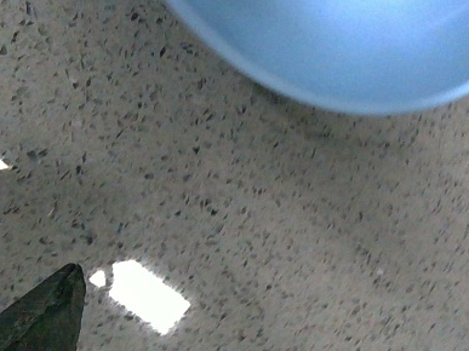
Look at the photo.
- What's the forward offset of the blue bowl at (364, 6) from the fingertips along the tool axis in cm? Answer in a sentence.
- Along where the gripper points, the separation between its tips and the blue bowl is 9.8 cm.
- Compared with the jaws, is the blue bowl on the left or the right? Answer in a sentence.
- Aligning the TCP with the blue bowl requires a shift to the right.
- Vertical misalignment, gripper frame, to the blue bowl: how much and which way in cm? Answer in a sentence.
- Viewed through the wrist-mounted camera, the blue bowl is displaced vertically from the gripper's boresight by 4.0 cm up.
